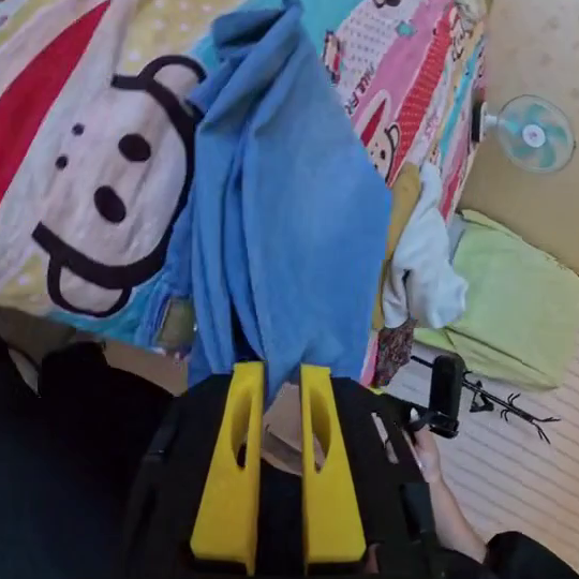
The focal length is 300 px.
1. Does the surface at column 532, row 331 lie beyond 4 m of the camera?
No
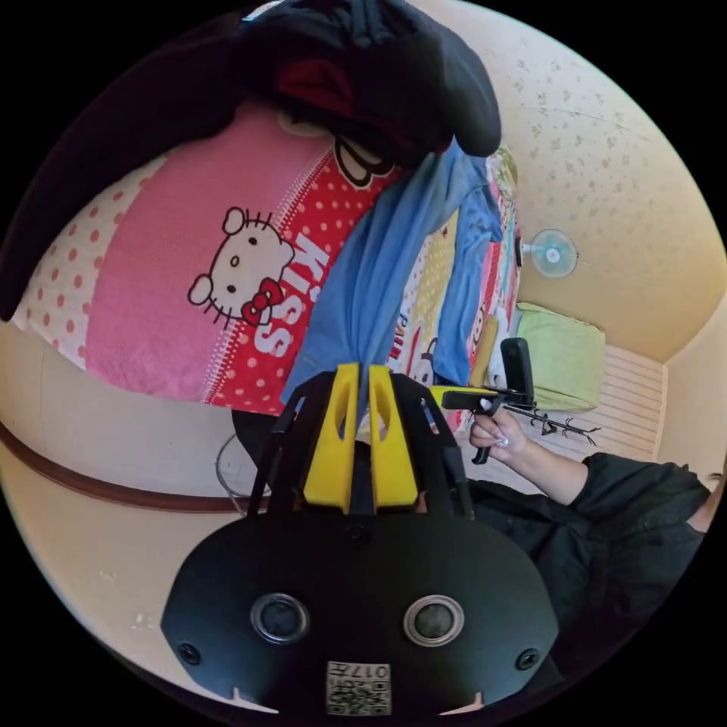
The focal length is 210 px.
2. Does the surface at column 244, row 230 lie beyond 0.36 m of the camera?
No
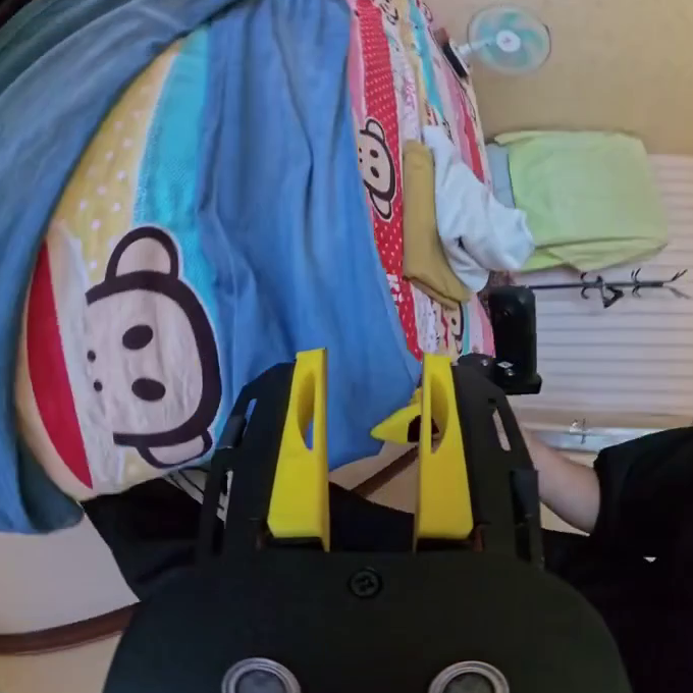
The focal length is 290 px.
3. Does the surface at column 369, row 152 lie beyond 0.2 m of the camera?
Yes
